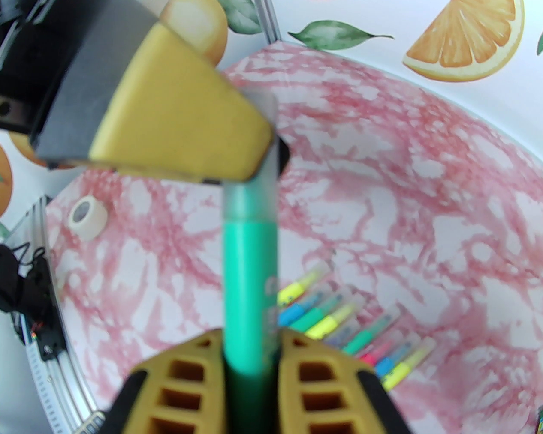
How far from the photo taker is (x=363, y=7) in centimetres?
41.4

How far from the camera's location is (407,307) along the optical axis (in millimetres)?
250

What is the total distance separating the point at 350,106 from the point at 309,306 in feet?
1.063

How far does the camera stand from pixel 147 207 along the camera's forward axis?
15.84 inches

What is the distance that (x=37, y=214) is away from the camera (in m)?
0.482

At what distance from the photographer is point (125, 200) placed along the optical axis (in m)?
0.424

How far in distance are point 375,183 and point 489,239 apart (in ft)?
0.548

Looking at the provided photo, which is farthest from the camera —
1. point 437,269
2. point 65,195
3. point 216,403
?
point 65,195

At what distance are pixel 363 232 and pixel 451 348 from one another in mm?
167

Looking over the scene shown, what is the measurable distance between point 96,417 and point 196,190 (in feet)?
1.139

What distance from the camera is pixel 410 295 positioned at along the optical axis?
25.5cm

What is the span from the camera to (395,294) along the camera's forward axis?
0.260 metres

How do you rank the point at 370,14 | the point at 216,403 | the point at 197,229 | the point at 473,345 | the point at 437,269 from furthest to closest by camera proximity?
the point at 370,14 → the point at 197,229 → the point at 437,269 → the point at 473,345 → the point at 216,403

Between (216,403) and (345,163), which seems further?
(345,163)

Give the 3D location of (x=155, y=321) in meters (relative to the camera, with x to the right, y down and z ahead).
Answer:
(-0.134, 0.124, 0.299)

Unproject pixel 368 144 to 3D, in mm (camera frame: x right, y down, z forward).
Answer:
(137, -100, 376)

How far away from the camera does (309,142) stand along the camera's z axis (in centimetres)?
40.2

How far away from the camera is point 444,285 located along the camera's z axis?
249 millimetres

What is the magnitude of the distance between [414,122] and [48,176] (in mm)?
766

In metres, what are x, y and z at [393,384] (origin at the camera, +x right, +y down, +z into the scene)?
(0.111, 0.151, 0.202)

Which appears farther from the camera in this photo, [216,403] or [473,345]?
[473,345]

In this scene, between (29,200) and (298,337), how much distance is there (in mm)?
736

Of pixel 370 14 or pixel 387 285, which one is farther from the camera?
pixel 370 14
